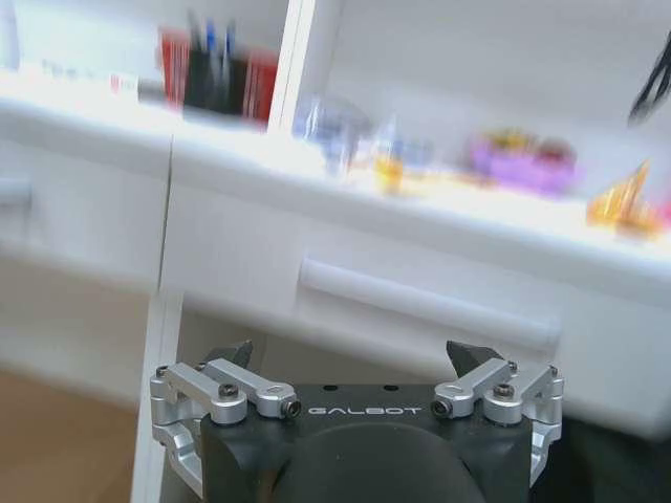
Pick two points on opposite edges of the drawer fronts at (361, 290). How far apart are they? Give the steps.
True size: about 44.3 cm
Edges: (167, 235), (662, 376)
Apparent size = sqrt((662 - 167)^2 + (376 - 235)^2) = 515 px
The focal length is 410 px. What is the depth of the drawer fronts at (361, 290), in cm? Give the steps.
Depth = focal length * true size / apparent size = 410 * 44.3 / 515 = 35.3 cm
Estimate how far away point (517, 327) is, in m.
0.338
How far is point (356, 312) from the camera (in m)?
0.366
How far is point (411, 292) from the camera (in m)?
0.346
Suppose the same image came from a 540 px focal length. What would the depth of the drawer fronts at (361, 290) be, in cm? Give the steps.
Depth = focal length * true size / apparent size = 540 * 44.3 / 515 = 46.5 cm
